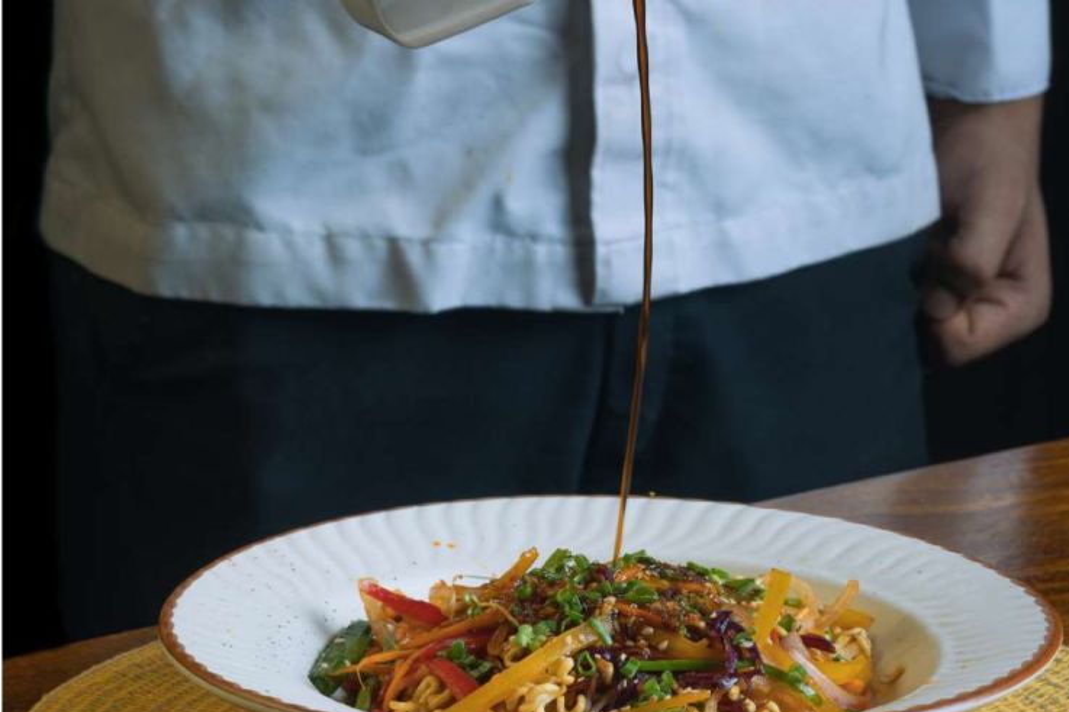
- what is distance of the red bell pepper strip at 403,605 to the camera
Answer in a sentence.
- The z-distance from the camera to the red bell pepper strip at 403,605 is 79.3cm.
